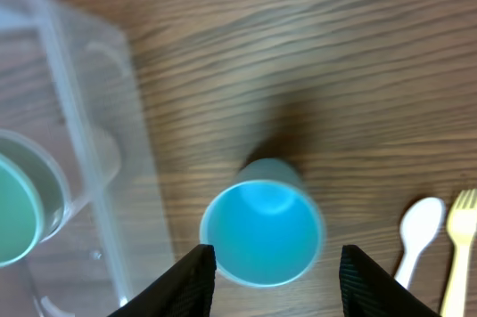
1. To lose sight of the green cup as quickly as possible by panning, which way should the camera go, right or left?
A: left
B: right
B
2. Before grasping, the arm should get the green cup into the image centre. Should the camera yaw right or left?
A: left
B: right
A
